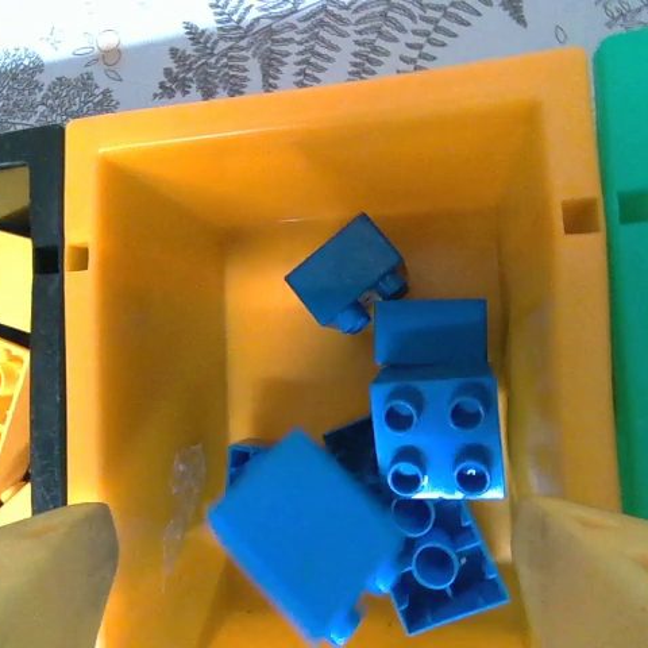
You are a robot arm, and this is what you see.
Input: Based on the hand-eye camera, up or down to aim at the yellow-orange bin @ column 200, row 201?
[A] up
[B] down
Output: [A] up
Input: Is the gap between the fingertips and the blue brick @ column 434, row 412 smaller than 1in?
[A] No
[B] Yes
Output: [A] No
Input: Is the yellow-orange bin @ column 200, row 201 located at the right of the gripper, in this picture?
[A] No
[B] Yes
Output: [A] No
Input: the move, not forward, that aims the claw at the blue lego @ column 355, row 270, in inches?
Output: right 0.5in / up 0.8in
Input: how far do the fingers have to go forward to get to the blue lego @ column 355, row 270
[A] 5.1in
[B] 3.1in
Output: [B] 3.1in
